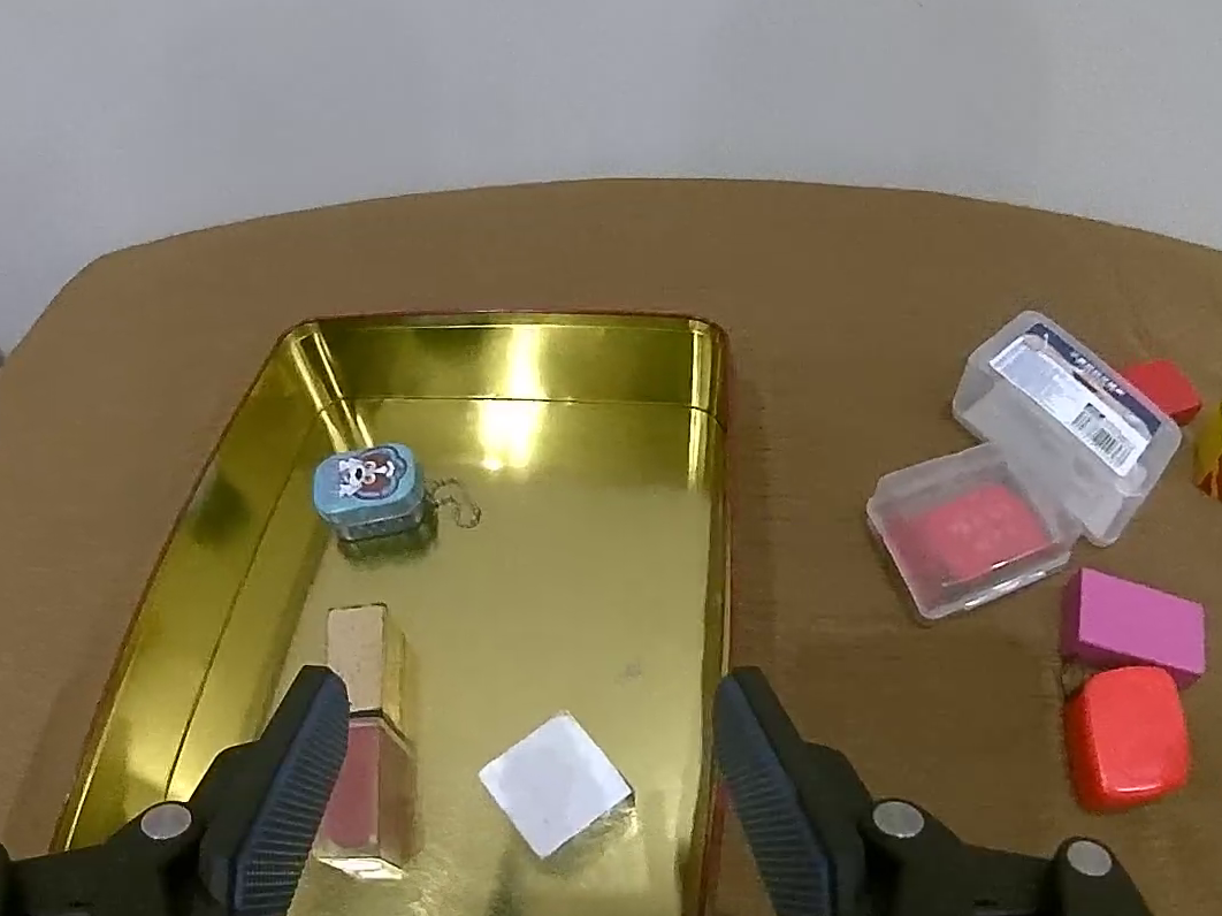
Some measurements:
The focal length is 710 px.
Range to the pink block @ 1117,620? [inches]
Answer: approx. 6.8 inches
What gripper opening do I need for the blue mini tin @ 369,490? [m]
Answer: approx. 0.041 metres
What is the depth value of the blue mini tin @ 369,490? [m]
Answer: approx. 0.250 metres
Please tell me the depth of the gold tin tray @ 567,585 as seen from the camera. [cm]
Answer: approx. 23.9 centimetres
